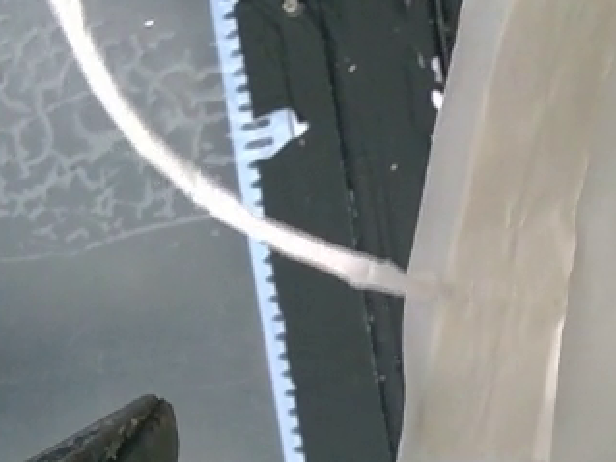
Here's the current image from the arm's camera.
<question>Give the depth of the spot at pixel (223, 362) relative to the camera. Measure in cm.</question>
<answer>49.8</answer>
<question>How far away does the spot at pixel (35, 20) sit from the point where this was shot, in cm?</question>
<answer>55.9</answer>
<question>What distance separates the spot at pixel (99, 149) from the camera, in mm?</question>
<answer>537</answer>
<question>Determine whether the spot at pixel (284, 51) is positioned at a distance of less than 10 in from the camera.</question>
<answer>No.</answer>
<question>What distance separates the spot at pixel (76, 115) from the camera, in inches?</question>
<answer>21.4</answer>
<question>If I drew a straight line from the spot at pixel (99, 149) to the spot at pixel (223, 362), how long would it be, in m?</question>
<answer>0.153</answer>
